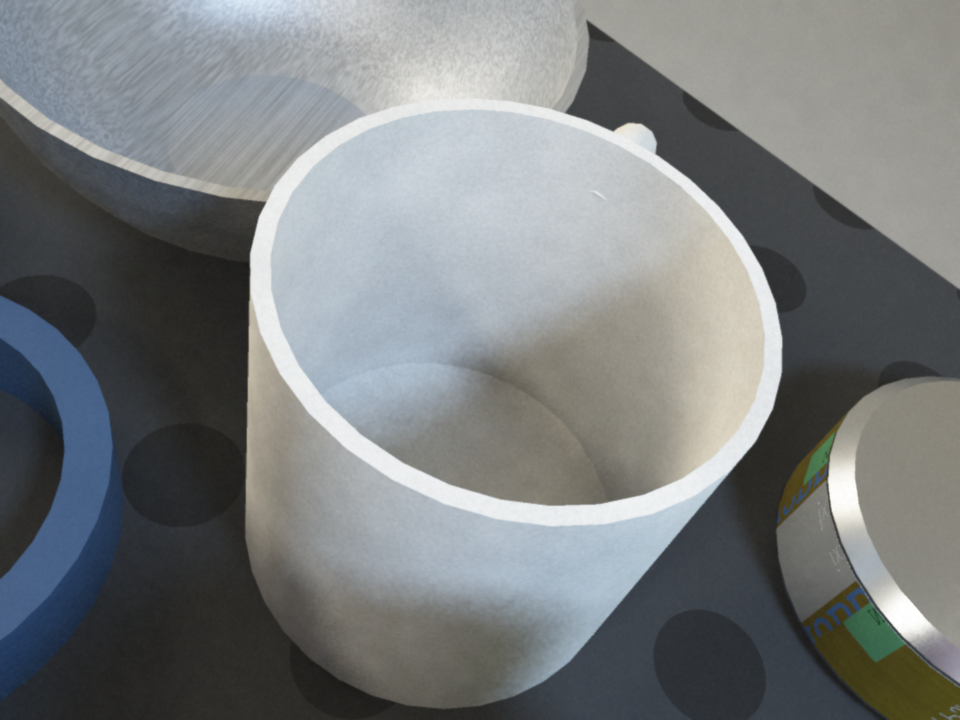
From this vantage point, how far off is the mug @ <490, 376>, in cm?
Answer: Roughly 24.8 cm
Quick one: point <882, 635> or the bowl @ <251, 90>, which is farther out from the camera?
Answer: The bowl @ <251, 90>
the depth at point <98, 224>, in cm?
Answer: Roughly 25.6 cm
How much distance separates the camera from point <563, 185>, in cm?
Answer: Roughly 19.4 cm
Work out whether point <730, 321> or point <509, 259> is the more distant one.
Answer: Point <509, 259>
Where along the depth axis is point <235, 439>, counting from the camera, in cm?
Answer: Roughly 22.8 cm
Compute the depth of point <322, 44> in camera coordinates. (in cm)
Answer: Roughly 30.5 cm
